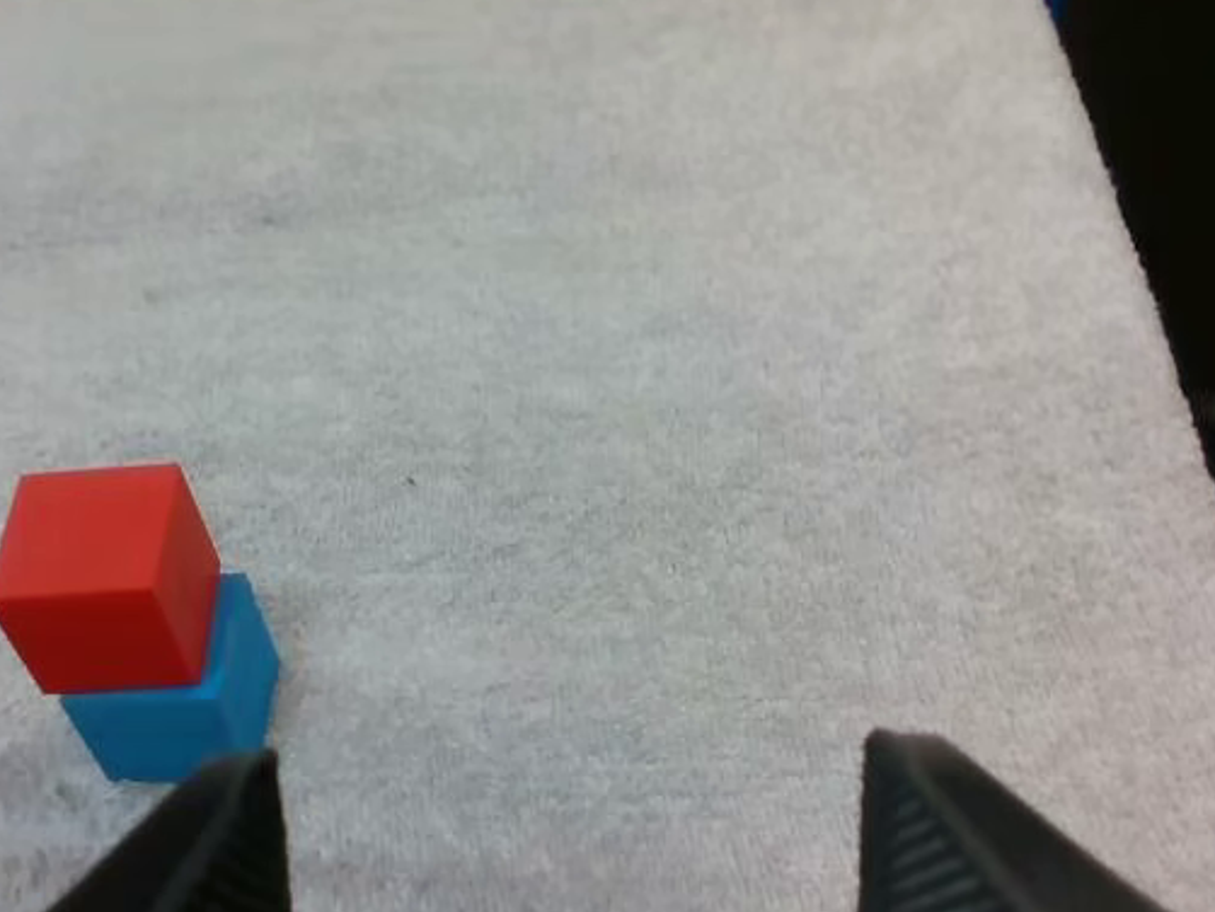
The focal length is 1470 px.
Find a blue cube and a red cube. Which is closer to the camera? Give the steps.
Blue cube: at (158, 734), depth ≈ 35.7 cm
Red cube: at (102, 584), depth ≈ 31.0 cm
Compare the depths: 31.0 < 35.7
Answer: red cube
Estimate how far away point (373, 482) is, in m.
0.438
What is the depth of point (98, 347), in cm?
49.5
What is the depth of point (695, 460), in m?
0.429
